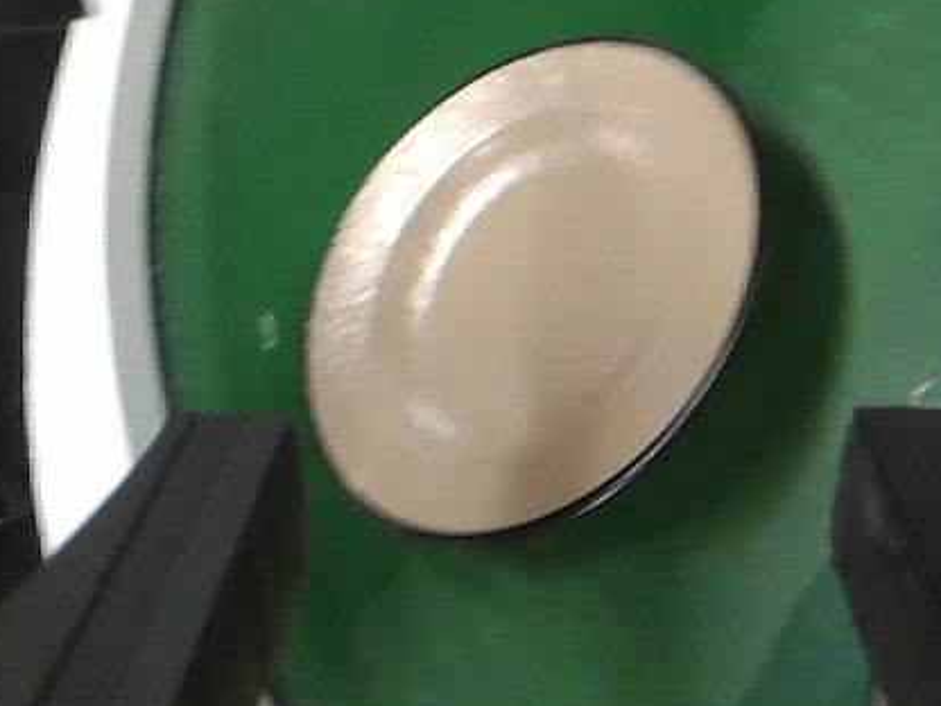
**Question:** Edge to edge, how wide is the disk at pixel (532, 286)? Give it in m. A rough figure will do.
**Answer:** About 0.21 m, judging by the image.

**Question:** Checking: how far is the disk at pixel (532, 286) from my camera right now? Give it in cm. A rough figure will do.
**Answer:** I'd estimate 46 cm.

